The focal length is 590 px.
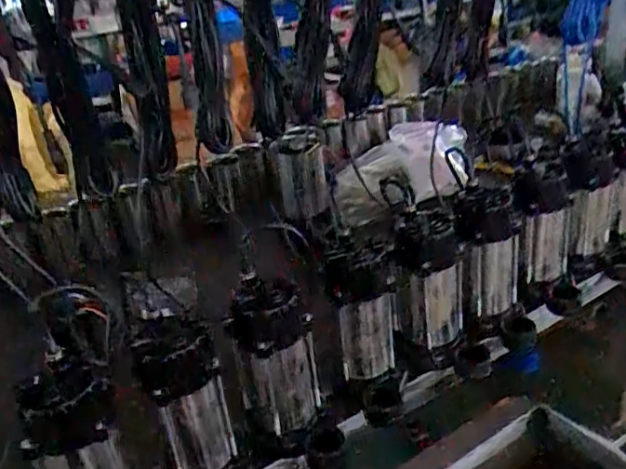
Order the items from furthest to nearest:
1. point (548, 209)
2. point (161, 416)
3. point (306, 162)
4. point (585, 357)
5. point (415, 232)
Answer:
point (585, 357)
point (306, 162)
point (548, 209)
point (415, 232)
point (161, 416)

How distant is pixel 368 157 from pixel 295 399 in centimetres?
111.9

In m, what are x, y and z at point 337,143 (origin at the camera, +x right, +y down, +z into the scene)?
(0.085, -0.317, 2.044)

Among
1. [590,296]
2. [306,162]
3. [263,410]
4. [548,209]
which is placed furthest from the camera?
[306,162]

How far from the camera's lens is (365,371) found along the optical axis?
2.826 feet

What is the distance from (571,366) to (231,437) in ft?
5.724

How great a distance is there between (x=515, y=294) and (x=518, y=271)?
0.043 metres

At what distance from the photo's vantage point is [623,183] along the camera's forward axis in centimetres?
109.3

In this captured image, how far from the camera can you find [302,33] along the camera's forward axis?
3.548 feet

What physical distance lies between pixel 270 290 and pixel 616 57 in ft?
6.215

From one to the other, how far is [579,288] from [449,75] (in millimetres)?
854

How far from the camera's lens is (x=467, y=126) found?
2116 millimetres

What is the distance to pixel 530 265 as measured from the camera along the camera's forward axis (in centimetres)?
101.6

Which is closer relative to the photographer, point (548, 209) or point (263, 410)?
point (263, 410)

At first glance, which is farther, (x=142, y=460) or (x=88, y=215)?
(x=88, y=215)

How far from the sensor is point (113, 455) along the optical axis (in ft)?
2.087

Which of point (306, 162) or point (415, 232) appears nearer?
point (415, 232)

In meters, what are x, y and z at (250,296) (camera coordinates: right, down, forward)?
(-0.077, 0.076, 0.720)

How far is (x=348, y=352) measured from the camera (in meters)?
0.843

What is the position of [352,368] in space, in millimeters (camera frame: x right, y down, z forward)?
(58, 195, 853)

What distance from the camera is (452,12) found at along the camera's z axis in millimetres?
1432

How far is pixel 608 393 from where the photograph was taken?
2075 mm

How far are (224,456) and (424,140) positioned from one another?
106.8 centimetres
